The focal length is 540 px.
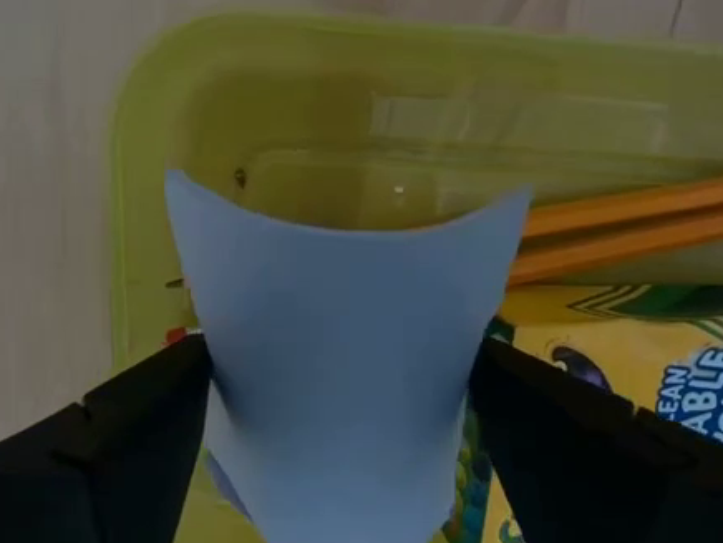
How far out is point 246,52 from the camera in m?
0.12

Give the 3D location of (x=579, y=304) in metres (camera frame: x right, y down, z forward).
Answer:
(0.053, 0.008, 0.139)

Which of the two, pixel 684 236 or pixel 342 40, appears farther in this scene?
pixel 684 236

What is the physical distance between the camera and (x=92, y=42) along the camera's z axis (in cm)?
11.1

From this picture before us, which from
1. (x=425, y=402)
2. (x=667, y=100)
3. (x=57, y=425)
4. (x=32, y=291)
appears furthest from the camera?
(x=667, y=100)

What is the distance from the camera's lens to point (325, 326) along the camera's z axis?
0.08 m

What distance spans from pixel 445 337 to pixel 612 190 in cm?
9.1

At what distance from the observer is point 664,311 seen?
143 millimetres

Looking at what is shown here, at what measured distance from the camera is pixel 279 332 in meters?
0.08

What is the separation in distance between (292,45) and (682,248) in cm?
11.9

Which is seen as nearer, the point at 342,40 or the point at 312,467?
the point at 312,467

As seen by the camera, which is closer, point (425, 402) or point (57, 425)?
point (57, 425)

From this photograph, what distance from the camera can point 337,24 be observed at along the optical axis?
122mm

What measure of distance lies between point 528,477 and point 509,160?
0.268ft

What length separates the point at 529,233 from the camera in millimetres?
139

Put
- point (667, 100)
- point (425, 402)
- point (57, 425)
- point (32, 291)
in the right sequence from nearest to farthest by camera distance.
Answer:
point (57, 425)
point (425, 402)
point (32, 291)
point (667, 100)

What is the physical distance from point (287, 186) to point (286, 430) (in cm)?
6.3

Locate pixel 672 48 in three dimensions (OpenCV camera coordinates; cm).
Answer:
(7.7, -5.6, 14.4)

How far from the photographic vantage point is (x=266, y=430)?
0.09m

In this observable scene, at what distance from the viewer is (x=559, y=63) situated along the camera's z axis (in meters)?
0.14

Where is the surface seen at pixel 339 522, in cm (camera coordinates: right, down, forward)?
(-0.4, 4.5, 9.7)

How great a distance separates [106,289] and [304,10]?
8.0 centimetres

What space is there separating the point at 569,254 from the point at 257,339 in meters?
0.09
